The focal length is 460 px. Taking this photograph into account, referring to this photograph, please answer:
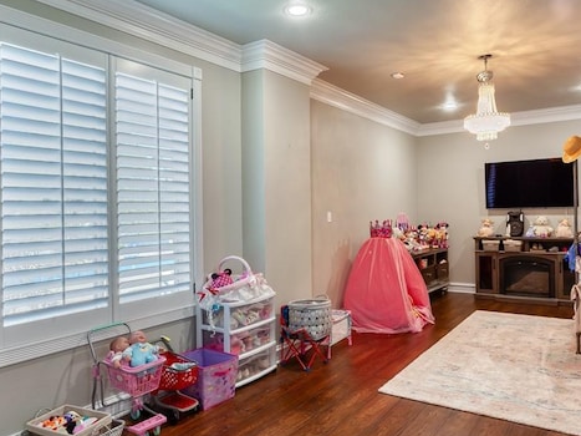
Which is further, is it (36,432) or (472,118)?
(472,118)

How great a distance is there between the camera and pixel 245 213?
3.83 meters

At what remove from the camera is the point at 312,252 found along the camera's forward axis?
480cm

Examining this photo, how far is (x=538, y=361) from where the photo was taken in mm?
3679

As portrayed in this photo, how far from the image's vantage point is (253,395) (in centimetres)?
320

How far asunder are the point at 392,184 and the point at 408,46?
2.94m

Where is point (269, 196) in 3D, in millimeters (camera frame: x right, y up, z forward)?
(-169, 174, 3781)

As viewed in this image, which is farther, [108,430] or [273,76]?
[273,76]

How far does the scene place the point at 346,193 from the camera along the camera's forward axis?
539cm

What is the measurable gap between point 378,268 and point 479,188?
271 cm

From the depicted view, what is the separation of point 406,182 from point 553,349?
341 centimetres

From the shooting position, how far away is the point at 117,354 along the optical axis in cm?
268

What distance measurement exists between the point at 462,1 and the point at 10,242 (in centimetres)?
293

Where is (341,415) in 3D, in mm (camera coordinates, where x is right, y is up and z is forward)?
(319, -1233, 2839)

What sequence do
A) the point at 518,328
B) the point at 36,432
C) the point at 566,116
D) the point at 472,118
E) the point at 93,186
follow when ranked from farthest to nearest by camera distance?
1. the point at 566,116
2. the point at 518,328
3. the point at 472,118
4. the point at 93,186
5. the point at 36,432

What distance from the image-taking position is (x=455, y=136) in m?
6.92

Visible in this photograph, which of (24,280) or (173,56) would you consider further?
(173,56)

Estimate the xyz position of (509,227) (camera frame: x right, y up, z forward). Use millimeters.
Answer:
(3072, -133, 6379)

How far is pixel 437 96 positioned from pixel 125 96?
366cm

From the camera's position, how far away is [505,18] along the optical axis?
3.13 meters

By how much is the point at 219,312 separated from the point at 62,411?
1.13 m

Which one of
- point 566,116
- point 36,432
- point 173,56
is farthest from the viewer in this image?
point 566,116

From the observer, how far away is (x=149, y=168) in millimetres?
3100
